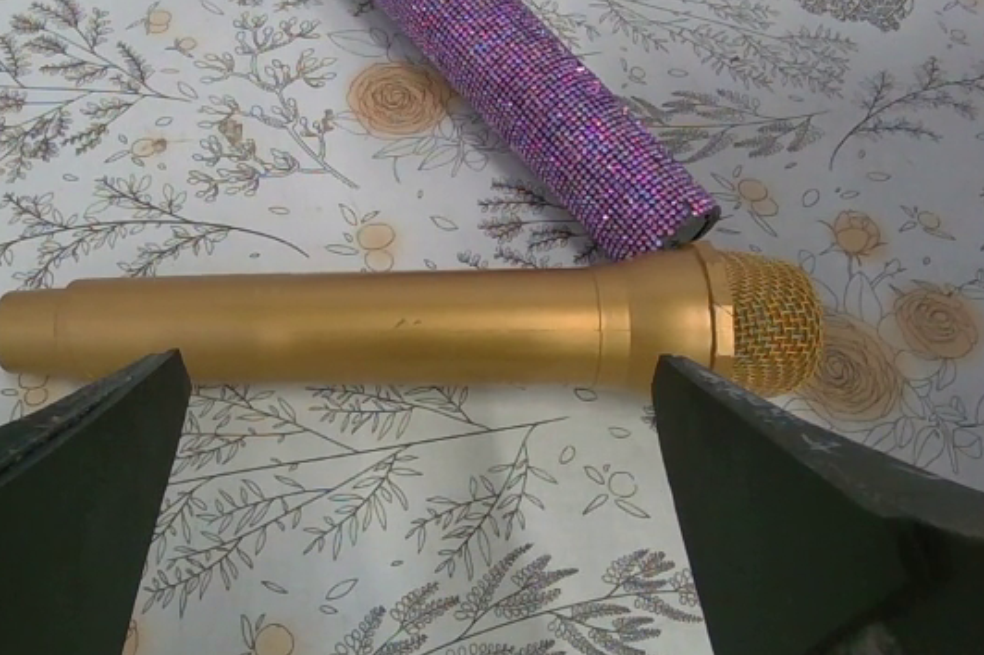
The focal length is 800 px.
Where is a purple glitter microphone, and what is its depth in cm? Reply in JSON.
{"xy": [644, 210], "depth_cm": 24.4}
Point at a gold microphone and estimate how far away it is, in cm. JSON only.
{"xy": [720, 308], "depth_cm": 21.1}
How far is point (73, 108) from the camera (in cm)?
30.1
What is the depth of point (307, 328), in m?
0.22
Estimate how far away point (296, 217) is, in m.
0.28
